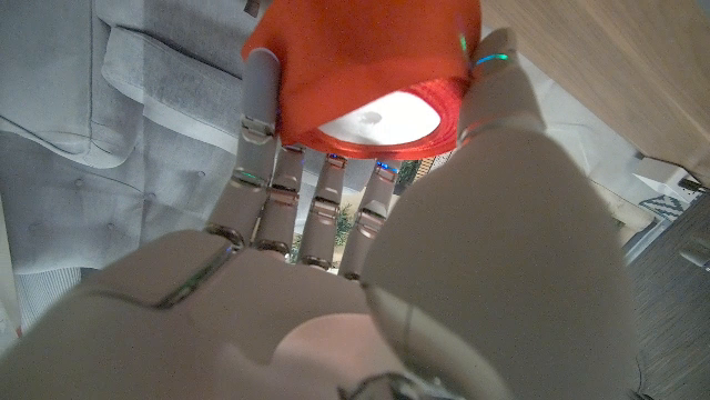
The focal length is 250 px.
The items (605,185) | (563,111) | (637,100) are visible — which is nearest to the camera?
(637,100)

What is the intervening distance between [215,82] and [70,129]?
23.3cm

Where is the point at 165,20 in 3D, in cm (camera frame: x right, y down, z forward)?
(-27.0, -25.1, 36.0)

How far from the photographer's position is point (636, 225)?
2.507 feet

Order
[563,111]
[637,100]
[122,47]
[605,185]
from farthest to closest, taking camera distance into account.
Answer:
1. [605,185]
2. [563,111]
3. [637,100]
4. [122,47]

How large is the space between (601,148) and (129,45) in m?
0.959

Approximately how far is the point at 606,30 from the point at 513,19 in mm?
116

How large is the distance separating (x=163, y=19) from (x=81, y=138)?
0.725ft

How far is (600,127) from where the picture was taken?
56.2cm

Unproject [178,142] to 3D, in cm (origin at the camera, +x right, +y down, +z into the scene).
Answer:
(-29.7, -10.1, 42.5)

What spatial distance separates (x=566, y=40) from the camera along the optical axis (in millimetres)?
356

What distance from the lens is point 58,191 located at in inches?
16.32

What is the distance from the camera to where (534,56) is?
17.26 inches

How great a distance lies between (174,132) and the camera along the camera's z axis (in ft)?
1.368

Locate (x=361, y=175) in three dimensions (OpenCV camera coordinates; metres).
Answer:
(0.021, -0.054, 0.462)

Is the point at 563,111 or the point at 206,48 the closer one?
the point at 206,48

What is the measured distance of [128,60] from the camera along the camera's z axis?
367 millimetres

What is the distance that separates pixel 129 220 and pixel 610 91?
2.935 ft

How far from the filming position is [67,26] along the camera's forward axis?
0.341 meters

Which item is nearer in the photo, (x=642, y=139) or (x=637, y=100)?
(x=637, y=100)

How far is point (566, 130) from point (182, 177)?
31.65 inches

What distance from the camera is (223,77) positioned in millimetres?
396
